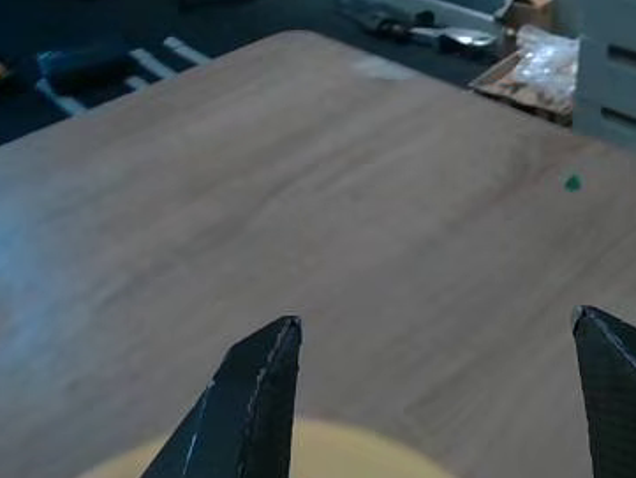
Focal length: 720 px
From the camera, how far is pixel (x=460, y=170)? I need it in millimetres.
421 mm or so.
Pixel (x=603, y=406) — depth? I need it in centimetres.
9.4 cm or so.
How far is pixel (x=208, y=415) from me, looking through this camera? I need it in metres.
0.083 m.
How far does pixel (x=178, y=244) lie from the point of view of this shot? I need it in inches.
15.8 in from the camera.
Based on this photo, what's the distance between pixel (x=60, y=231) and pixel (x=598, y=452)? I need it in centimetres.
Looks like 38.2 cm.
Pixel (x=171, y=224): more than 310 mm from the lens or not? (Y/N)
Y
